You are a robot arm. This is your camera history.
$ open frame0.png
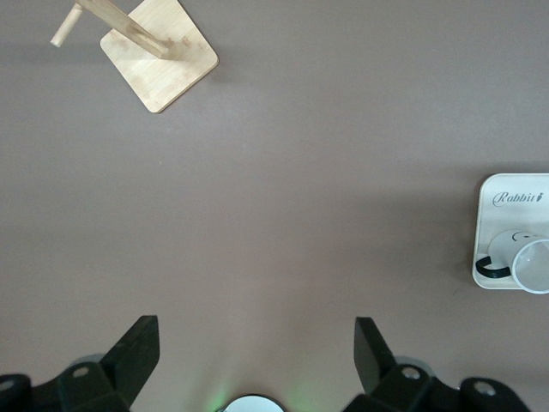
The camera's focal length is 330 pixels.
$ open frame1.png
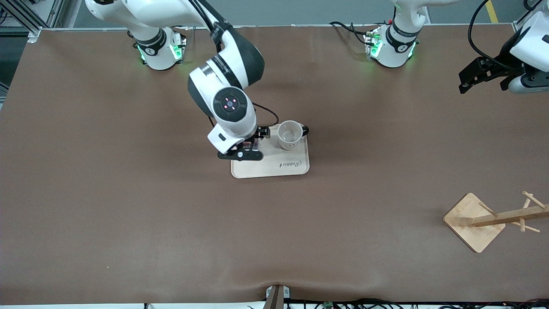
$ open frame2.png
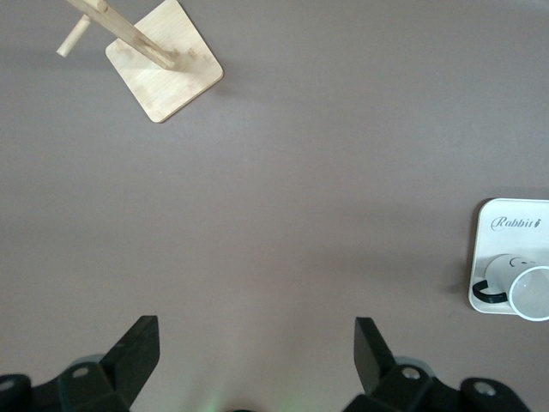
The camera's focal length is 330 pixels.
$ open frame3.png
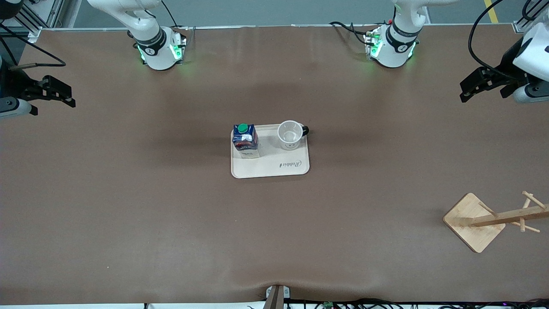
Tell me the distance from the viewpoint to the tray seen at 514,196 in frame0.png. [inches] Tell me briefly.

About 23.8 inches from the camera.

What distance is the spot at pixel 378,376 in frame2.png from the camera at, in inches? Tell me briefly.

Looks like 4.5 inches.

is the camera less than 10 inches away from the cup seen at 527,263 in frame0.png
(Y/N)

N

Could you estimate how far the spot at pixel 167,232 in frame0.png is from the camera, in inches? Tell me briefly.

25.9 inches.

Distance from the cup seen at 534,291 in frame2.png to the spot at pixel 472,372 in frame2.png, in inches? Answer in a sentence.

I get 8.2 inches.

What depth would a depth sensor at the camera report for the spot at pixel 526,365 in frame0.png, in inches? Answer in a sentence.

The depth is 26.1 inches.

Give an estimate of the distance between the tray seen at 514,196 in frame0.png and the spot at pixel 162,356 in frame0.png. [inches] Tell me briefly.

Straight line: 30.3 inches.

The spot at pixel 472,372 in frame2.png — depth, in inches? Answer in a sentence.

I'd say 25.9 inches.

